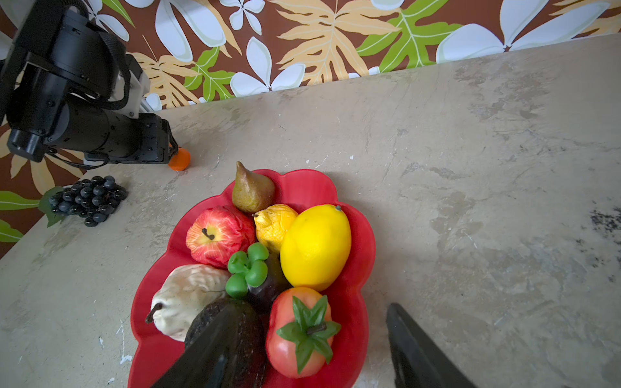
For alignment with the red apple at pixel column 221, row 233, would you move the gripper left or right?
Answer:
left
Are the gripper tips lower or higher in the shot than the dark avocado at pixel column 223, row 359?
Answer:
higher
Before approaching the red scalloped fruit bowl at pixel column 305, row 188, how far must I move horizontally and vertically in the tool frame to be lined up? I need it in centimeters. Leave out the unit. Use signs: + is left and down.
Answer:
[0.3, 3.0]
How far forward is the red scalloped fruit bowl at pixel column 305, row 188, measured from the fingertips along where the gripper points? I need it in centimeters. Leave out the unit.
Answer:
18.5
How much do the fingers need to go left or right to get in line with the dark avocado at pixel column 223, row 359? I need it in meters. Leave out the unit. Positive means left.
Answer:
0.032
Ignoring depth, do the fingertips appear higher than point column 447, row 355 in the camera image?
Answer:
yes
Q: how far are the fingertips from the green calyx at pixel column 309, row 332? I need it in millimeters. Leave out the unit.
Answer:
77
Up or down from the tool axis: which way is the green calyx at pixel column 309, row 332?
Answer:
down
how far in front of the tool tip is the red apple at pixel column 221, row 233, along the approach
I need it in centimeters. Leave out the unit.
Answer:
12.6
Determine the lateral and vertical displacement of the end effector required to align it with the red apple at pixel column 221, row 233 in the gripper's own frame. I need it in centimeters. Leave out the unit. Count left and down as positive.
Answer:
[9.1, 5.1]
